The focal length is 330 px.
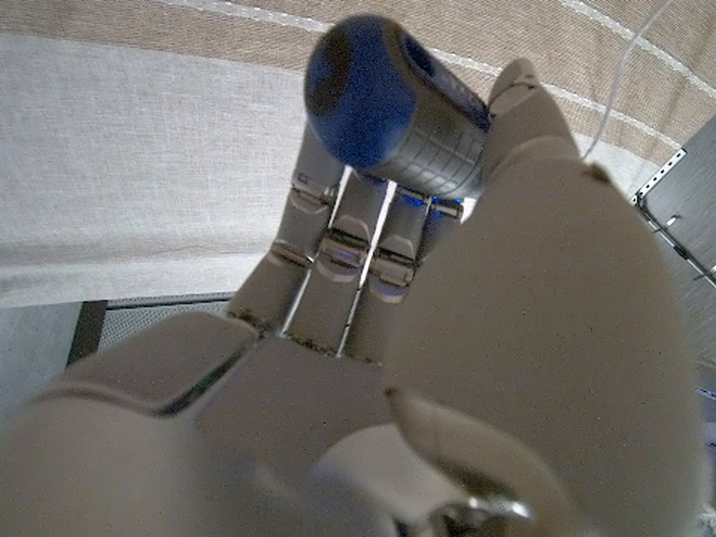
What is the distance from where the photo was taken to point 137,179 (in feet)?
1.816

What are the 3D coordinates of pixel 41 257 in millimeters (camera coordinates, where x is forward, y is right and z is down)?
(621, -509, -15)

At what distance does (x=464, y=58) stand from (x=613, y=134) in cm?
42.8

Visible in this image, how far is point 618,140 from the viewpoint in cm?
67.8

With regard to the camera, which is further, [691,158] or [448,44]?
[691,158]

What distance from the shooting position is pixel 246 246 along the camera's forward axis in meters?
0.692

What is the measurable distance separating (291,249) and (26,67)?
51.3cm

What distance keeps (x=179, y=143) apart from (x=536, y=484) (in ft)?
1.927

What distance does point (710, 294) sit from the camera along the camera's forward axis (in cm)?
138.6

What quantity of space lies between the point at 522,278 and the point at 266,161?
56.6 cm

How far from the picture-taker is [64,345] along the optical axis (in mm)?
1359

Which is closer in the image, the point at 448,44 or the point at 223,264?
the point at 448,44

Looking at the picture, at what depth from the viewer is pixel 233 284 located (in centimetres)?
76.0

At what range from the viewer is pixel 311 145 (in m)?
0.111

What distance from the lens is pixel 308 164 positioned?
11.1 cm

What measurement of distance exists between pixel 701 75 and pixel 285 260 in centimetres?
95.3

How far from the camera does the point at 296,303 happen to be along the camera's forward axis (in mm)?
110

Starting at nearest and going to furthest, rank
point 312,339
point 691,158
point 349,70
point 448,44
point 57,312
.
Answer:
point 349,70
point 312,339
point 448,44
point 57,312
point 691,158

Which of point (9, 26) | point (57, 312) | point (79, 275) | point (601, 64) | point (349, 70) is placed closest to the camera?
point (349, 70)

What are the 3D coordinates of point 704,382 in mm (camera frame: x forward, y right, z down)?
(232, 285, 87)

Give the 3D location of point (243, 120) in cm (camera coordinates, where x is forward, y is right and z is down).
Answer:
(51.4, -16.0, -19.7)

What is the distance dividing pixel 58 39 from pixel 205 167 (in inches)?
7.28

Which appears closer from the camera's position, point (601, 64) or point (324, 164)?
point (324, 164)
